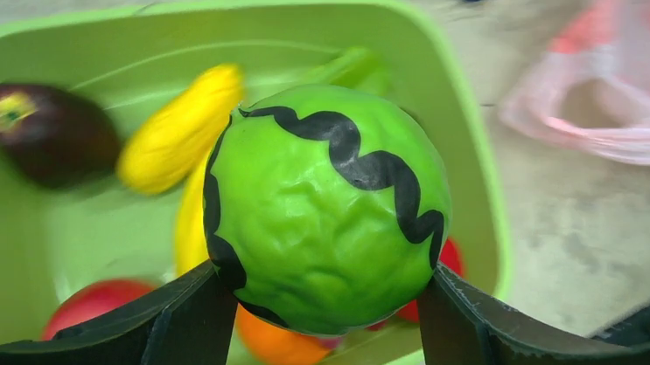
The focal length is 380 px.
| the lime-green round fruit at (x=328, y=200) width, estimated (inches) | 3 |
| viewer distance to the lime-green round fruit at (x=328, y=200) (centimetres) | 9 |
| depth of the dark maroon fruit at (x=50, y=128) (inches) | 9 |
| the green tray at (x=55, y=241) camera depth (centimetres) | 28 |
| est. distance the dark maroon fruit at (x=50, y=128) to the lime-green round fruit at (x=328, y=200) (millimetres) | 231 |
